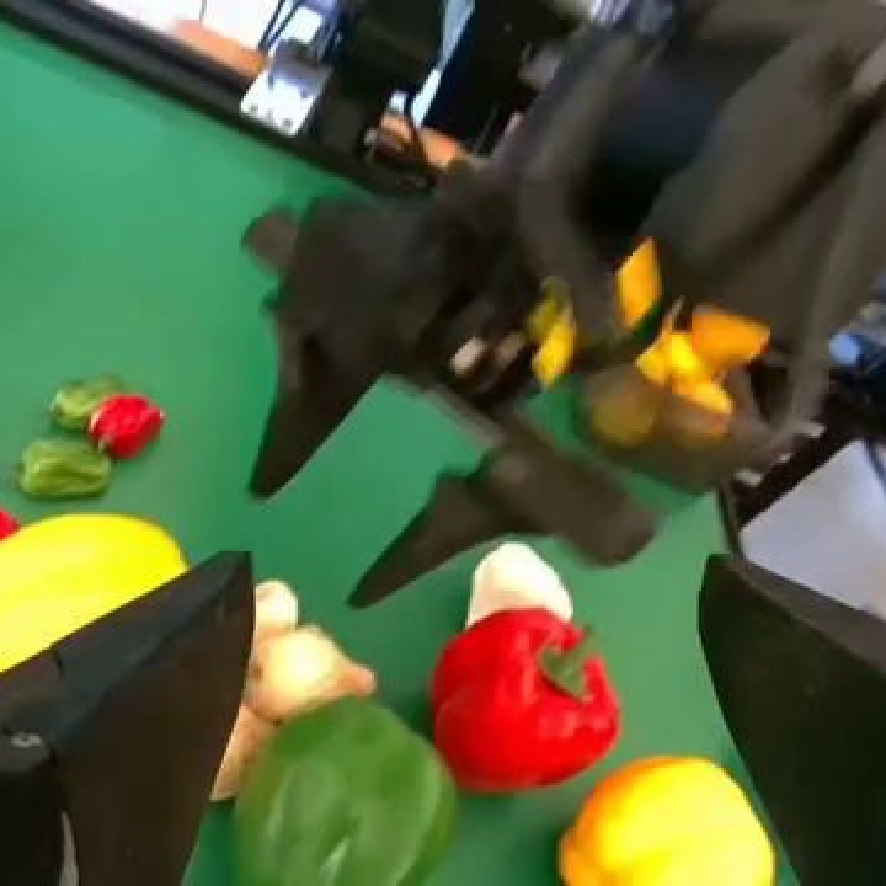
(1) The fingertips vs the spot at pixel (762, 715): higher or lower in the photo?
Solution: Higher
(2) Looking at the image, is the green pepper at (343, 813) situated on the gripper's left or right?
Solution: Left
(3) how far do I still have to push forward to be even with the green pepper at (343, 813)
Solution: 0.116 m
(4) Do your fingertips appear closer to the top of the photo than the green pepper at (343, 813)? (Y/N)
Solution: Y
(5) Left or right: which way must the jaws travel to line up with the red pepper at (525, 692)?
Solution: Right
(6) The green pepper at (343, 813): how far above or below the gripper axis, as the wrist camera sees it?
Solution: 0.154 m down
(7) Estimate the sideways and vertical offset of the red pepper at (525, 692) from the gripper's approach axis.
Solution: 0.039 m right / 0.149 m down
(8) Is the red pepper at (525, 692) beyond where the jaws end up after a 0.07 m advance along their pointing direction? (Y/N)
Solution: Y
